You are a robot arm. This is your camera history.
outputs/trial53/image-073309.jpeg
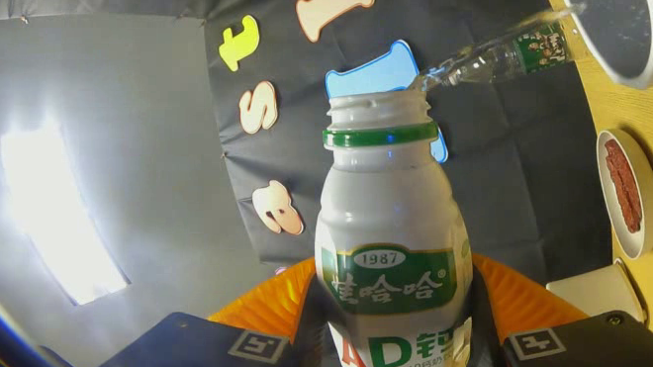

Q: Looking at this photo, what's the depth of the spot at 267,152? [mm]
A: 1187mm
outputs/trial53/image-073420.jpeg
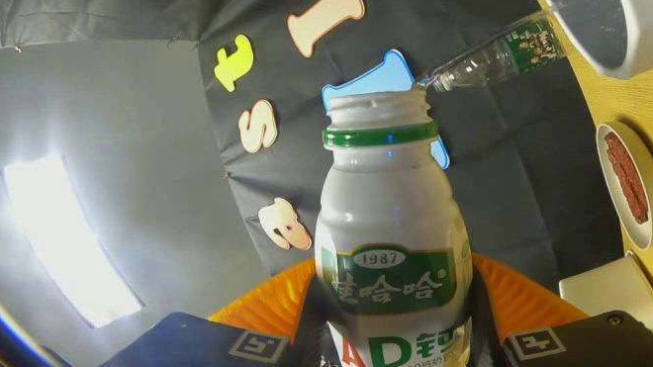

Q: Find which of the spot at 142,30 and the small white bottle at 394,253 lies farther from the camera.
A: the spot at 142,30
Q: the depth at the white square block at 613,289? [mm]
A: 293mm
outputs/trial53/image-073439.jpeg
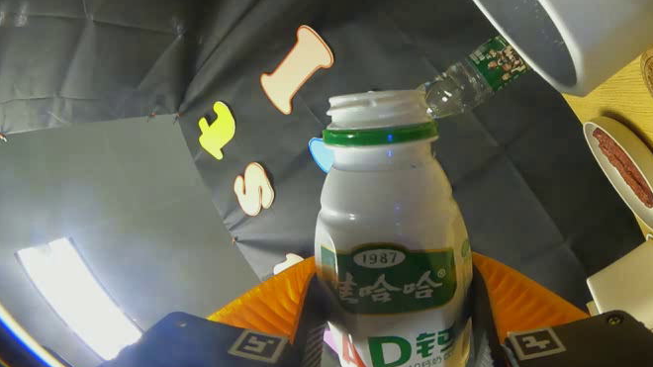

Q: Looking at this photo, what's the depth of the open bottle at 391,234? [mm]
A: 95mm
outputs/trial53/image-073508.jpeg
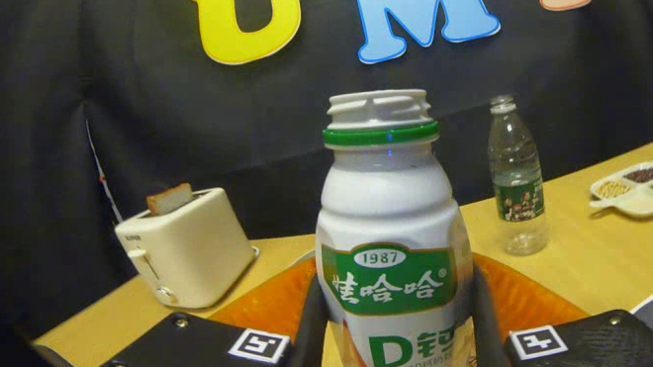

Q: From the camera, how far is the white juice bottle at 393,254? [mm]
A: 93mm
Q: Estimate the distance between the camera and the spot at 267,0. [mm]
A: 656mm
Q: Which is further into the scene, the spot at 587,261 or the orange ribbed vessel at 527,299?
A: the spot at 587,261
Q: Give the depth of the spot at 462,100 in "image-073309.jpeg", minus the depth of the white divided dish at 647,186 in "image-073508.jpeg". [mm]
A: 375mm
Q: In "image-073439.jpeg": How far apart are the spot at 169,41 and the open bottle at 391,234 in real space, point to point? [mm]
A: 1138mm
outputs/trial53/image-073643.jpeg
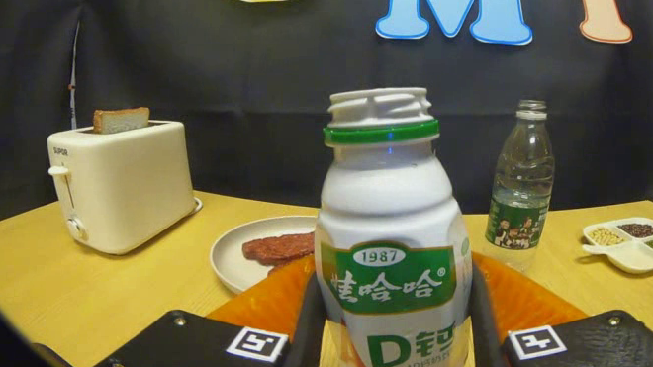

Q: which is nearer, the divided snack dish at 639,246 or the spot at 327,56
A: the divided snack dish at 639,246
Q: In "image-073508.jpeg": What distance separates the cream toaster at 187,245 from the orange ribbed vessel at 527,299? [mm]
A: 383mm
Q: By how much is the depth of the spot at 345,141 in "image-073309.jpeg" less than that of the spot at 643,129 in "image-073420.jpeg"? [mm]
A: 94mm
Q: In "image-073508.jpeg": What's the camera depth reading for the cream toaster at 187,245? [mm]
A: 382mm
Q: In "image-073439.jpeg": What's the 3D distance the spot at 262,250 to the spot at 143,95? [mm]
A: 854mm
